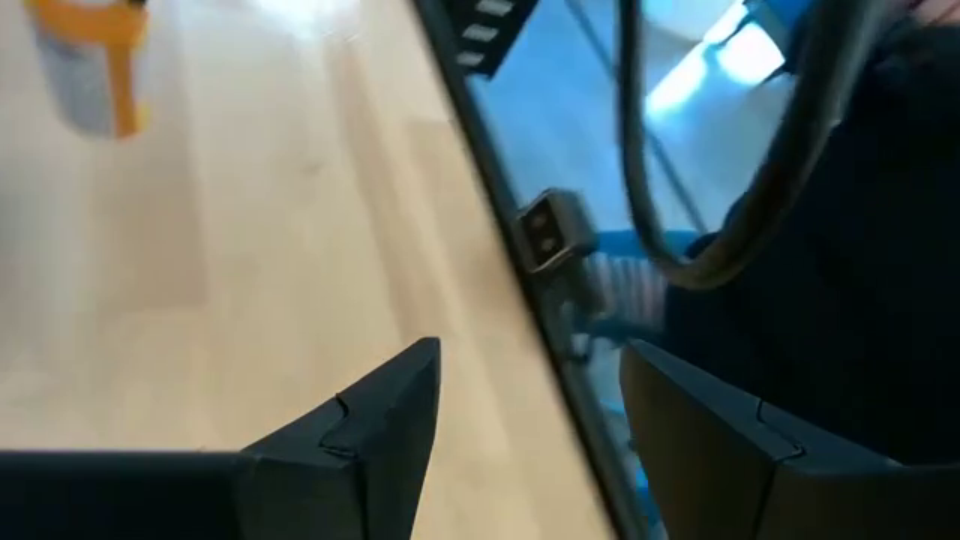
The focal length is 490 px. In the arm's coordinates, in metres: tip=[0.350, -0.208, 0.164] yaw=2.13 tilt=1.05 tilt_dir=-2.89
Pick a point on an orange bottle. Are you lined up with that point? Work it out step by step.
Orange bottle: pixel (92, 30)
Where the gripper would land if lowered vertically: (347, 498)
Offset right in the picture ≈ -0.135 m
Offset up in the picture ≈ 0.115 m
Picture right, in the arm's axes = (cos(yaw), sin(yaw)) = (cos(2.13), sin(2.13)) = (-0.531, 0.848)
Picture up, in the arm's axes = (-sin(yaw), cos(yaw)) = (-0.848, -0.531)
Move = offset right × picture right + offset up × picture up = -0.135 × (-0.531, 0.848) + 0.115 × (-0.848, -0.531) = (-0.026, -0.176) m
Goal = tip + move = (0.350, -0.208) + (-0.026, -0.176) = (0.324, -0.384) m
Distance to move = √((-0.026)² + (-0.176)²) = 0.178 m
Lined up (within 0.02 m)? 0.178 ≥ 0.02, so no
